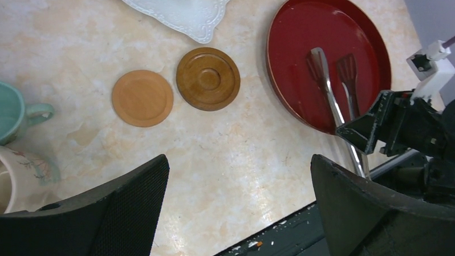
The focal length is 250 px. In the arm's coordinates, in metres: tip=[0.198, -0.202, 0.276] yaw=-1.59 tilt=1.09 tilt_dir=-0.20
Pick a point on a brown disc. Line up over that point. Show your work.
Brown disc: pixel (207, 71)
Where the gripper would land: (184, 170)
Gap right in the picture ≈ 0.029 m
Gap up in the picture ≈ 0.166 m
Picture right, in the arm's axes = (cos(yaw), sin(yaw)) = (cos(-1.59), sin(-1.59)) = (-0.019, -1.000)
Picture up, in the arm's axes = (-sin(yaw), cos(yaw)) = (1.000, -0.019)
Move = gap right · picture right + gap up · picture up = 0.029 · (-0.019, -1.000) + 0.166 · (1.000, -0.019) = (0.165, -0.032) m
New position = tip + move = (0.198, -0.202) + (0.165, -0.032) = (0.363, -0.234) m
Distance to move = √(0.165² + (-0.032)²) = 0.168 m
Lined up before the move (within 0.02 m)? 0.168 ≥ 0.02, so no
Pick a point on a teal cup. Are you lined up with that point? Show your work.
Teal cup: pixel (35, 112)
Where the gripper would land: (184, 170)
Gap right in the picture ≈ -0.187 m
Gap up in the picture ≈ 0.064 m
Picture right, in the arm's axes = (cos(yaw), sin(yaw)) = (cos(-1.59), sin(-1.59)) = (-0.019, -1.000)
Picture up, in the arm's axes = (-sin(yaw), cos(yaw)) = (1.000, -0.019)
Move = gap right · picture right + gap up · picture up = -0.187 · (-0.019, -1.000) + 0.064 · (1.000, -0.019) = (0.068, 0.186) m
New position = tip + move = (0.198, -0.202) + (0.068, 0.186) = (0.266, -0.016) m
Distance to move = √(0.068² + 0.186²) = 0.198 m
Lined up (within 0.02 m)? 0.198 ≥ 0.02, so no
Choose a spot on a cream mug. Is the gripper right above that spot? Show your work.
Cream mug: pixel (26, 174)
Where the gripper would land: (184, 170)
Gap right in the picture ≈ -0.163 m
Gap up in the picture ≈ -0.009 m
Picture right, in the arm's axes = (cos(yaw), sin(yaw)) = (cos(-1.59), sin(-1.59)) = (-0.019, -1.000)
Picture up, in the arm's axes = (-sin(yaw), cos(yaw)) = (1.000, -0.019)
Move = gap right · picture right + gap up · picture up = -0.163 · (-0.019, -1.000) + (-0.009) · (1.000, -0.019) = (-0.006, 0.163) m
New position = tip + move = (0.198, -0.202) + (-0.006, 0.163) = (0.192, -0.039) m
Distance to move = √((-0.006)² + 0.163²) = 0.163 m
Lined up (within 0.02 m)? 0.163 ≥ 0.02, so no
